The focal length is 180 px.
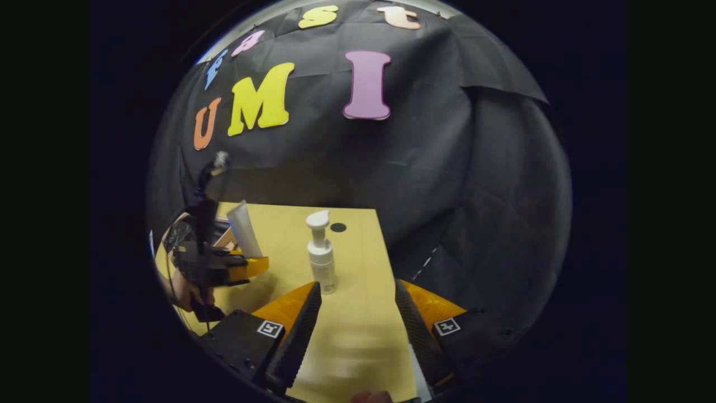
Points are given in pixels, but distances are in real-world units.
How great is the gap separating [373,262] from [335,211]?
347mm

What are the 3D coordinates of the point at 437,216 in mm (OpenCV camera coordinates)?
(406, -16, 851)

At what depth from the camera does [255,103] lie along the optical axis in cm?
55.0

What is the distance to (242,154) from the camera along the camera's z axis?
66.0 centimetres

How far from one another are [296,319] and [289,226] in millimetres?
604

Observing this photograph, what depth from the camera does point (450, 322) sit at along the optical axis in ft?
0.224

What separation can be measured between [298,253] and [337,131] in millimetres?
522

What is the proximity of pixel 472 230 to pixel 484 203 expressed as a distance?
0.506 ft

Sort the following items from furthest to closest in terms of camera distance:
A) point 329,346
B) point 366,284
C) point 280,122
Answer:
point 280,122 > point 366,284 > point 329,346

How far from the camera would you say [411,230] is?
892 mm

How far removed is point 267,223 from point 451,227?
0.852 metres

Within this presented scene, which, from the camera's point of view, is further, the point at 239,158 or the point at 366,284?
the point at 239,158

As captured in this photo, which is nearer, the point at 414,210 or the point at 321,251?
the point at 321,251

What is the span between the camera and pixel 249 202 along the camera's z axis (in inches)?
30.87

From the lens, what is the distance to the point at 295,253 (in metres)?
0.521

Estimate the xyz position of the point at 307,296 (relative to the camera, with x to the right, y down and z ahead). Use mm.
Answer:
(-34, 62, 116)

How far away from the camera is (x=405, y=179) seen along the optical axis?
0.751 meters

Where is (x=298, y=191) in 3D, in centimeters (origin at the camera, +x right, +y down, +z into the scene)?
(-25.0, -13.7, 77.9)

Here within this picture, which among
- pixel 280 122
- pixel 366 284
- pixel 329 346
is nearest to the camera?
pixel 329 346

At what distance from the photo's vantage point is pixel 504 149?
0.486m

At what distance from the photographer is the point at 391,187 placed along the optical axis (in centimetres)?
77.0

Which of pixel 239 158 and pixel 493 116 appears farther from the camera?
pixel 239 158

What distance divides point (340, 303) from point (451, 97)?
0.927 metres
